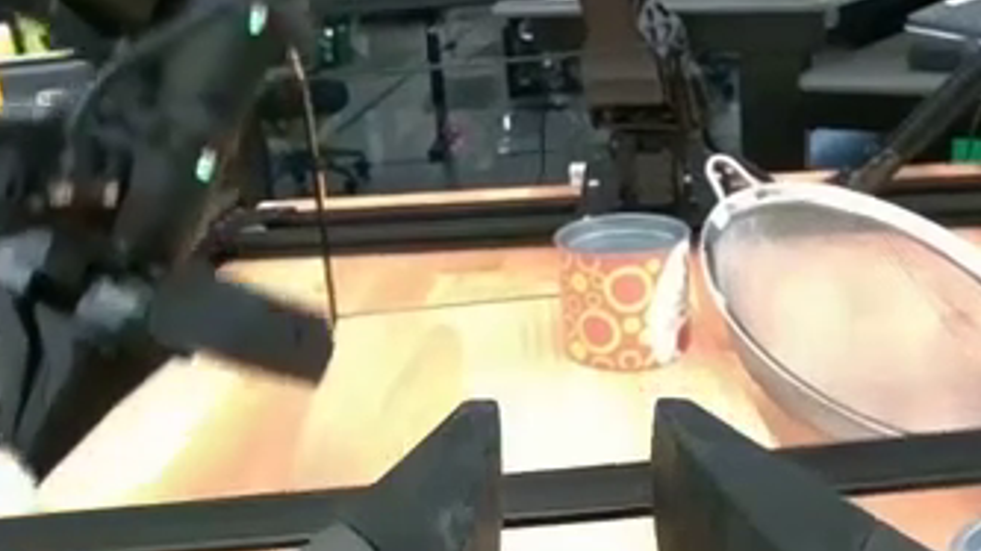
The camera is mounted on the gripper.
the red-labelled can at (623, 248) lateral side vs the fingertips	Right
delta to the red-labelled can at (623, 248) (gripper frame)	5.4 cm right; 8.9 cm down; 33.1 cm forward
